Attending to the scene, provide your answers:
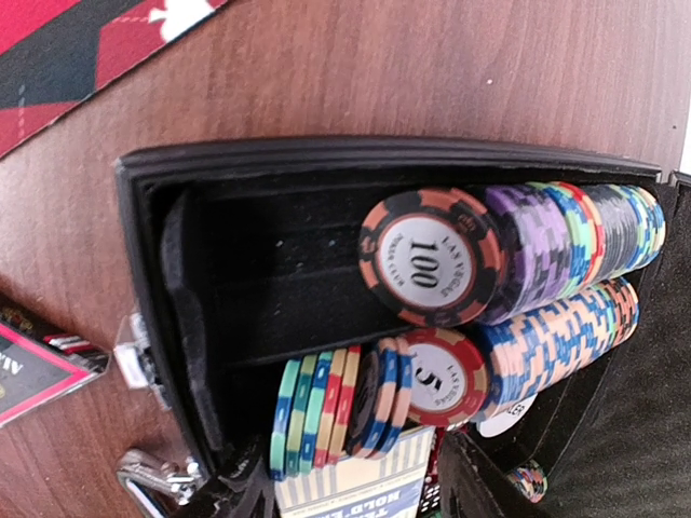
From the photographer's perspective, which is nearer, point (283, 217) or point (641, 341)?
point (283, 217)

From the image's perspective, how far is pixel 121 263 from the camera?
8.7 cm

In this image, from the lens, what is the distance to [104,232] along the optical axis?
0.270ft

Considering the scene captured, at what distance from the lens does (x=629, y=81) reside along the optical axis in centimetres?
14.5

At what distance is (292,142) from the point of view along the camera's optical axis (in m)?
0.064

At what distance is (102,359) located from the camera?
89 millimetres

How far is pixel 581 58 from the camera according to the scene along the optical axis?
12.5 centimetres

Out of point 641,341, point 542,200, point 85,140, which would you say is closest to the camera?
point 85,140

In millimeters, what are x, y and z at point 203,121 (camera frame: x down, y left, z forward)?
(-34, 37, 84)

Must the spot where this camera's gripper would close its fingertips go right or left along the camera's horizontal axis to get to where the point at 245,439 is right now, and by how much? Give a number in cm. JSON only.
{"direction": "left", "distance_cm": 2.9}

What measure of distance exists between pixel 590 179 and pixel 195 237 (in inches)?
5.26

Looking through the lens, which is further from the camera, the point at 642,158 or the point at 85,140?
the point at 642,158

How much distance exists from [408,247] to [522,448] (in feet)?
0.663

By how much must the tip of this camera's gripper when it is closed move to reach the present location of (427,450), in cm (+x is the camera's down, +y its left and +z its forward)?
(2.4, -2.9, 4.0)

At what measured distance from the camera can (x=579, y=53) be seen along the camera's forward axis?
124 millimetres

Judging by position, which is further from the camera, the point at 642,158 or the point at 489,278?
the point at 642,158

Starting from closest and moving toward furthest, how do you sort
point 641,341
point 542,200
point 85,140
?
point 85,140, point 542,200, point 641,341

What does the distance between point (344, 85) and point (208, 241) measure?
0.055 m

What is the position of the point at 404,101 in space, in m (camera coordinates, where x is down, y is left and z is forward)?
(-0.046, -0.016, 0.103)

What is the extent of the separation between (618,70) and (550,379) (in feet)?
0.516

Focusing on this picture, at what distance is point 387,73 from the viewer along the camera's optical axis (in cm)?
9.8

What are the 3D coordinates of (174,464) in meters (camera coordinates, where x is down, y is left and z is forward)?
(0.066, 0.055, 0.093)

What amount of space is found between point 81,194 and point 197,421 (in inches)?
2.53

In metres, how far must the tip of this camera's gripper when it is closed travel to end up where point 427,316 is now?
0.043

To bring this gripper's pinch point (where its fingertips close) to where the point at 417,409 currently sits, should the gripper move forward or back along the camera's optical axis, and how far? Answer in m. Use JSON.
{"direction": "forward", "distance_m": 0.028}

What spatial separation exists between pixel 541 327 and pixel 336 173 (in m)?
0.088

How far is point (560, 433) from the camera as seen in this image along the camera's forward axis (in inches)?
7.27
